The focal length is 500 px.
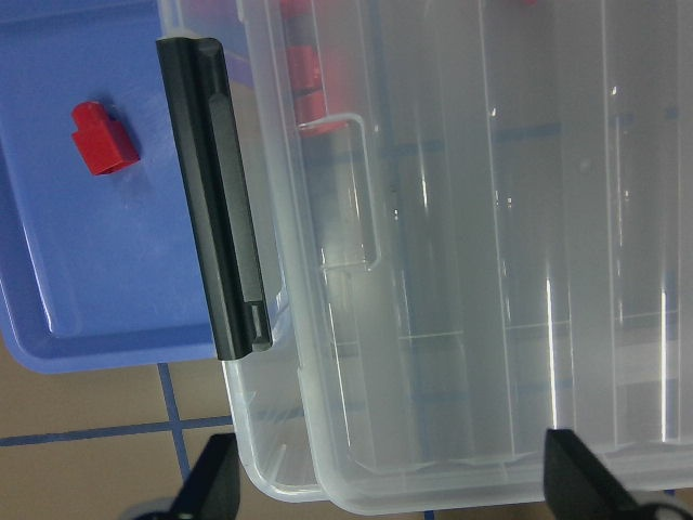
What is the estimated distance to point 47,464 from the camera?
518mm

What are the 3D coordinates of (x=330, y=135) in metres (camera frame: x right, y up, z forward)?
(-0.016, 0.109, 0.436)

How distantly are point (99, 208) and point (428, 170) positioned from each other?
0.30 meters

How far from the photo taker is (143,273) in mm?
468

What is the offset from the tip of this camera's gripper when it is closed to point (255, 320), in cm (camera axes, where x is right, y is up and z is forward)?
(-6.8, 2.3, 13.4)

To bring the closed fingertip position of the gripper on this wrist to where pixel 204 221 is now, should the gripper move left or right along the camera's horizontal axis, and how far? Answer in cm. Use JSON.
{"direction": "left", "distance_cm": 9.2}

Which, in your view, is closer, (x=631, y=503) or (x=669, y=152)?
(x=631, y=503)

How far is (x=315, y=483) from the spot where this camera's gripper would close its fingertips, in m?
0.20

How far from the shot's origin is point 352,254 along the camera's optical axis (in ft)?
1.50

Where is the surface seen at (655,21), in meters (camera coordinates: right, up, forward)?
(0.250, 0.197, 0.407)

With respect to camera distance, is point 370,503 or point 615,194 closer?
point 370,503

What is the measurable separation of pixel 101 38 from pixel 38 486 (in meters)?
0.45

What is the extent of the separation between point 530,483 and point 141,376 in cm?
36.4

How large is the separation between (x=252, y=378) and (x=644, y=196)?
0.36 metres

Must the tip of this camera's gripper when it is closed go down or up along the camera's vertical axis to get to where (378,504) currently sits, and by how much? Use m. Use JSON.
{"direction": "down", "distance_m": 0.097}

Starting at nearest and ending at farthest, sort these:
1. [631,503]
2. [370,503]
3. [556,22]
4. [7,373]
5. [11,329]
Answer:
[631,503], [370,503], [556,22], [11,329], [7,373]

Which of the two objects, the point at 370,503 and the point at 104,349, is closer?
the point at 370,503

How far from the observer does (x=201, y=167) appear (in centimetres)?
27.0

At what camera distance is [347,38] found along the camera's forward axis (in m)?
0.42

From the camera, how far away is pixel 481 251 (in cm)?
45.4

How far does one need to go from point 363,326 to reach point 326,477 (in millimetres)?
165

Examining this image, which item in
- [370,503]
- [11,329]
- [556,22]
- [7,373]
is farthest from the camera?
[7,373]

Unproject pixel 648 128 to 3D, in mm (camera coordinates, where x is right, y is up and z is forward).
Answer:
(254, 114, 425)

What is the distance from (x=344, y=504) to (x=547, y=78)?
14.41 inches

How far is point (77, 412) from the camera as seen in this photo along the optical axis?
1.651 ft

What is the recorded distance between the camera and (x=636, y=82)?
1.372 ft

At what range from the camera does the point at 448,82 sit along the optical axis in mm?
425
